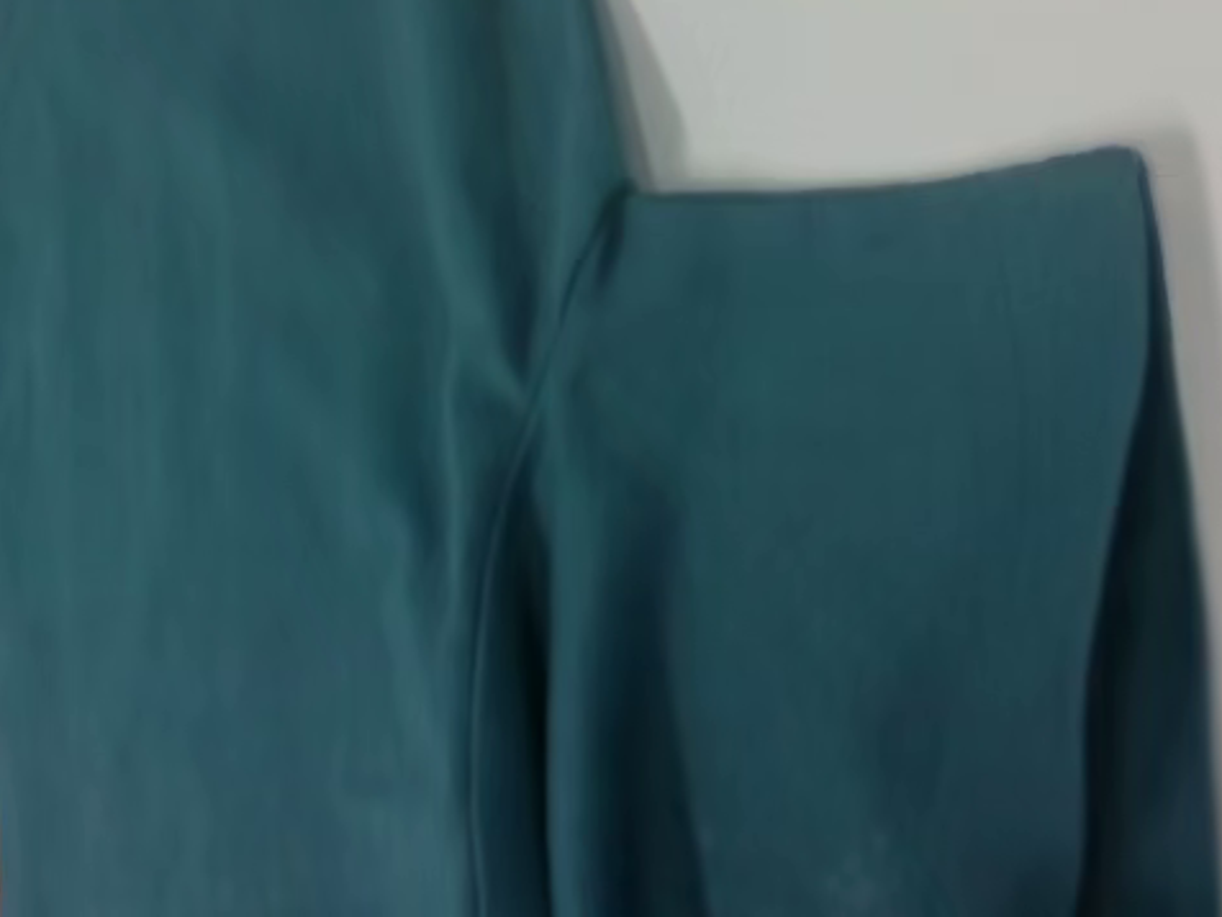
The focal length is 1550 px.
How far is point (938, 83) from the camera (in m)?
0.23
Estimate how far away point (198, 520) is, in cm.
30.2
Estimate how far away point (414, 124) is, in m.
0.29
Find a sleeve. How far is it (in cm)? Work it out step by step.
Location: (848, 550)
Edges: (501, 593), (1188, 530)
Size in the image = sqrt((1188 - 501)**2 + (593 - 530)**2) = 690 px
Physical size ~ 10.1 cm
Depth = focal length * physical size / size in the image = 1550 * 10.1 / 690 = 22.7 cm
